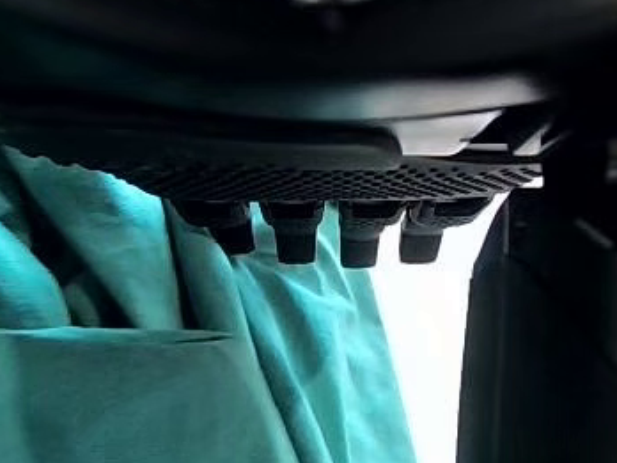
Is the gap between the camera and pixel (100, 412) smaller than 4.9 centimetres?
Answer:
Nope
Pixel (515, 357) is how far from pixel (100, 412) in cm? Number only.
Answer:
9.4
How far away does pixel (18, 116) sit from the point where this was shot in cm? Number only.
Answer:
6.4
